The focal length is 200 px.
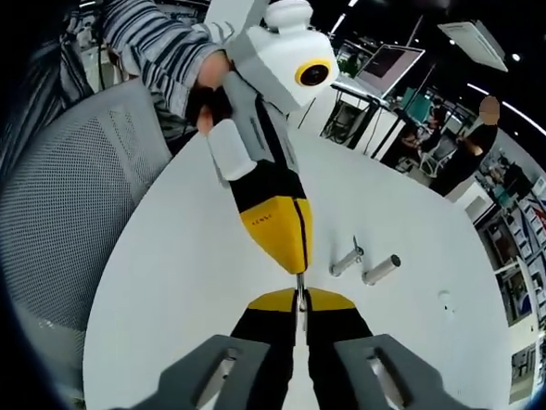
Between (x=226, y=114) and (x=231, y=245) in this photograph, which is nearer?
(x=226, y=114)

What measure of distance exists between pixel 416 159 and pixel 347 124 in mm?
1027

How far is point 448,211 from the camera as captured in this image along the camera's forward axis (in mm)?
540

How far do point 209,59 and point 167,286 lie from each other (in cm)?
22.6

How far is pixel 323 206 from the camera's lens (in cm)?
34.7

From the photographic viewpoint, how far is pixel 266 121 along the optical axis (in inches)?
5.58

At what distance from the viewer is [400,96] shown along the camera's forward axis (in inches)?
54.71

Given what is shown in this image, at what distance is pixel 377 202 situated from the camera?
408 mm

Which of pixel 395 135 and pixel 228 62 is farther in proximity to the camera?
pixel 395 135

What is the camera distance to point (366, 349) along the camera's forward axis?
1.78 inches

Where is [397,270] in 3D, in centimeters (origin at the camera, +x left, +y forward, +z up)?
(-22.1, 28.9, -12.0)

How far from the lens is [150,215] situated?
0.24 metres

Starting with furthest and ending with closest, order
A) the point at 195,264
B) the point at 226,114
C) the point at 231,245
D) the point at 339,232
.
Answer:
the point at 339,232, the point at 231,245, the point at 195,264, the point at 226,114

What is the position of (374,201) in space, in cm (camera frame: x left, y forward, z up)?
(-22.9, 40.5, 0.7)

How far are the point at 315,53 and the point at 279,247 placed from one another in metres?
0.12

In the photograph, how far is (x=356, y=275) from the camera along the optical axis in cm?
26.4

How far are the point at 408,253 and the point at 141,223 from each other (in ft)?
1.55

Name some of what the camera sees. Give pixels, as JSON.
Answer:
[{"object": "cotter pin", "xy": [302, 301]}]
